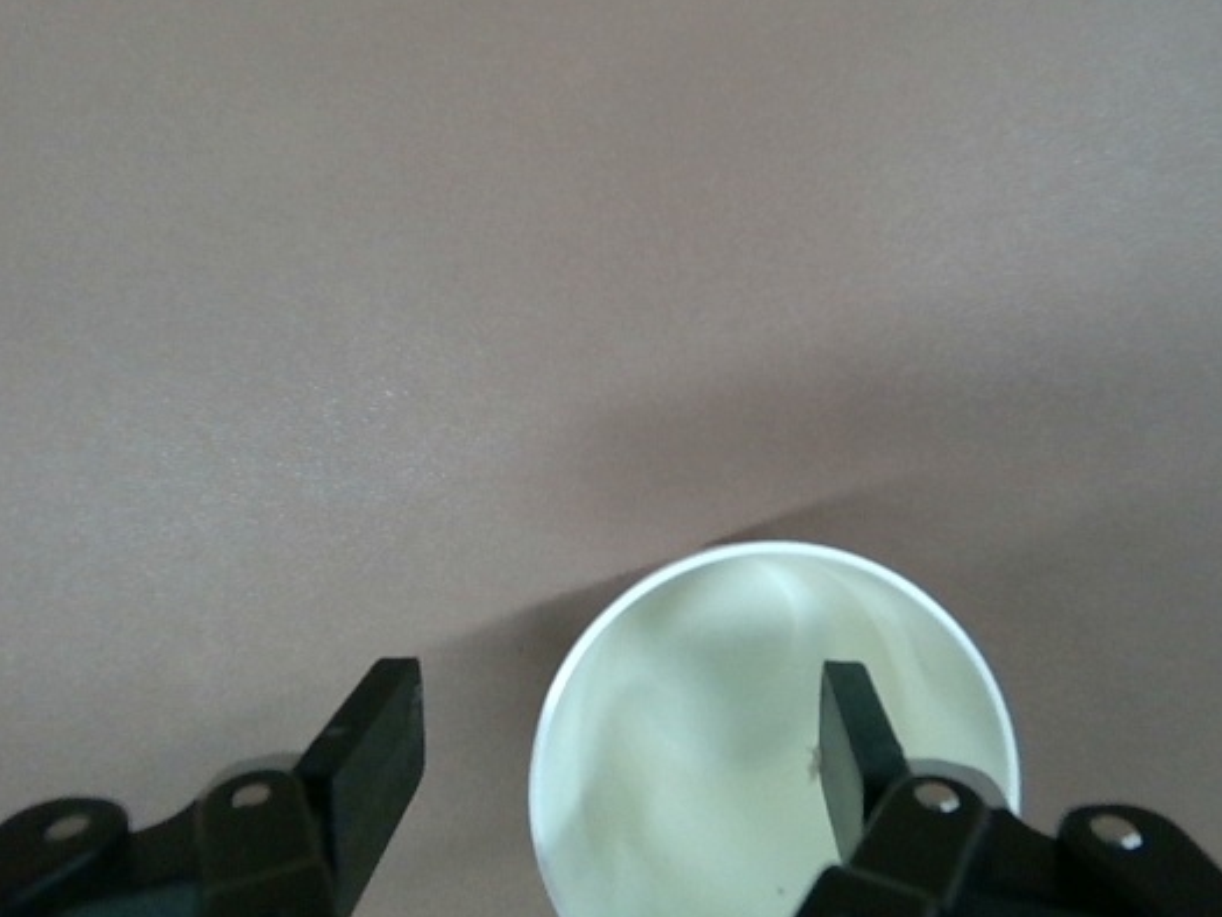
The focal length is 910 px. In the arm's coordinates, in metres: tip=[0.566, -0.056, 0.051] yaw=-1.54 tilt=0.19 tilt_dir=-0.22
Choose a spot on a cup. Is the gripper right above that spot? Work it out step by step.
Cup: at (676, 794)
Spot straight below the gripper: (622, 674)
Offset right in the picture ≈ 0.011 m
Offset up in the picture ≈ -0.025 m
Picture right, in the arm's axes = (cos(yaw), sin(yaw)) = (cos(-1.54), sin(-1.54)) = (0.031, -1.000)
Picture up, in the arm's axes = (-sin(yaw), cos(yaw)) = (1.000, 0.031)
Move = offset right × picture right + offset up × picture up = 0.011 × (0.031, -1.000) + (-0.025) × (1.000, 0.031) = (-0.025, -0.012) m
New position = tip + move = (0.566, -0.056) + (-0.025, -0.012) = (0.541, -0.068) m
Length of the move = √((-0.025)² + (-0.012)²) = 0.028 m
Lined up (within 0.02 m)? 0.028 ≥ 0.02, so no
